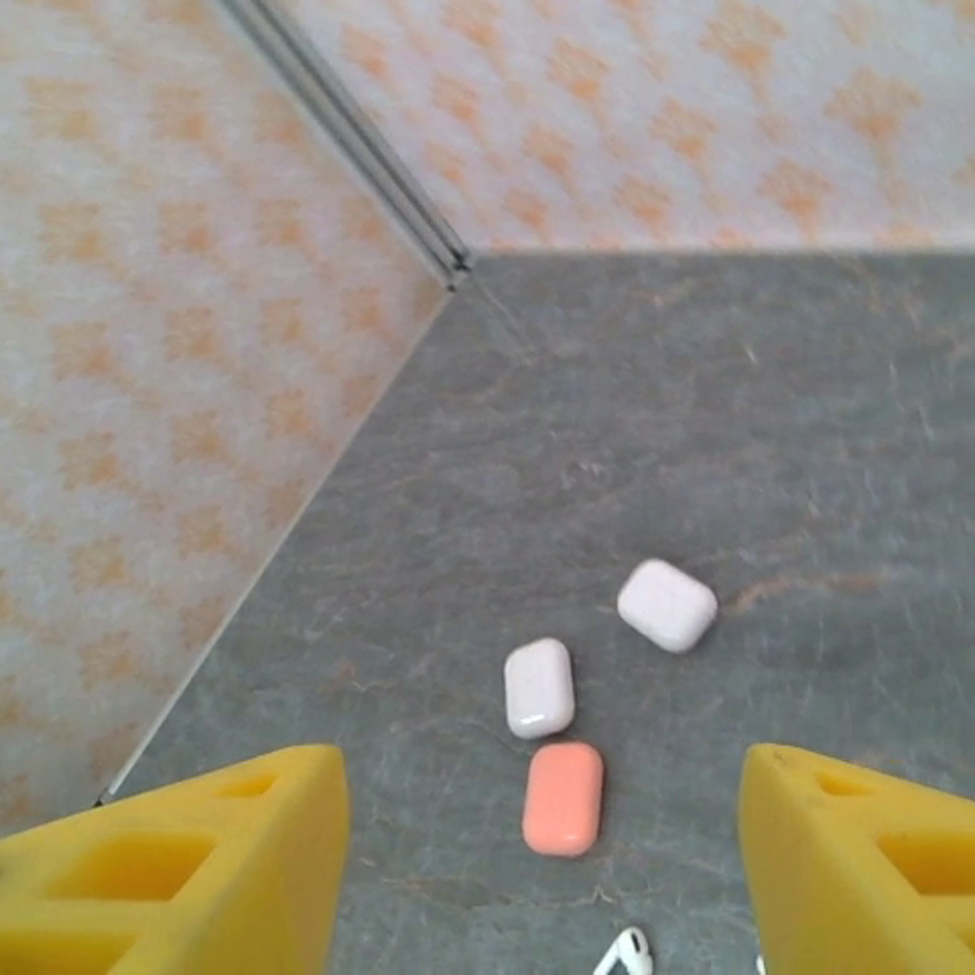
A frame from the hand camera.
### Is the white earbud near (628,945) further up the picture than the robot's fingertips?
no

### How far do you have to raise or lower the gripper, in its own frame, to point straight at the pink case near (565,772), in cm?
26.8 cm down

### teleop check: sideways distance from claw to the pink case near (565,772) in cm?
1.4 cm to the right

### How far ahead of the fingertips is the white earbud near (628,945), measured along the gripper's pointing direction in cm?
17.9 cm

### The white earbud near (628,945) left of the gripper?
no

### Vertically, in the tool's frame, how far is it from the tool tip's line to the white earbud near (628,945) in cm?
30.1 cm down

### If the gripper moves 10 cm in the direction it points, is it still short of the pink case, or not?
yes

